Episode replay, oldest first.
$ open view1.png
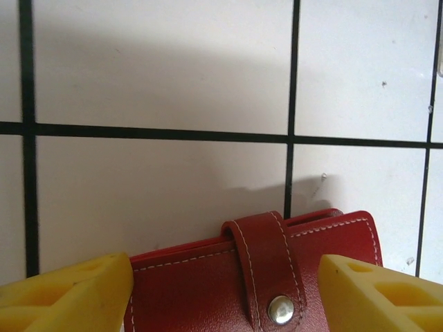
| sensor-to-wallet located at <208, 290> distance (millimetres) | 94 |
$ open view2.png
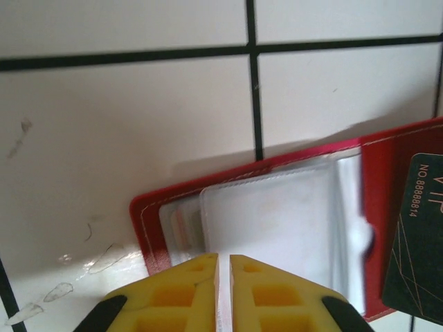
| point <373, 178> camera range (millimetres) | 125 |
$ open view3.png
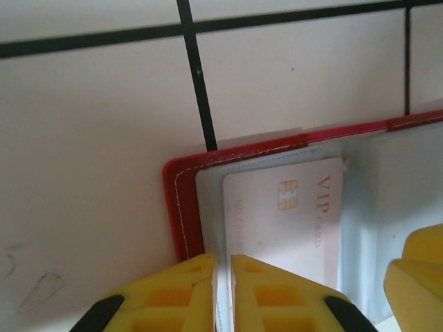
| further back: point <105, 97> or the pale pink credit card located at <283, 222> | pale pink credit card located at <283, 222> |
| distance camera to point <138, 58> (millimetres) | 83 |
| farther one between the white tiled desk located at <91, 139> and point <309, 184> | point <309, 184> |
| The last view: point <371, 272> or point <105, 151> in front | point <105, 151> |
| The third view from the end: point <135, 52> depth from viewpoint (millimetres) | 96 |
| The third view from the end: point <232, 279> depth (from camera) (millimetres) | 96 |
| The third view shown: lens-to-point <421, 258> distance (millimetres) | 102 |
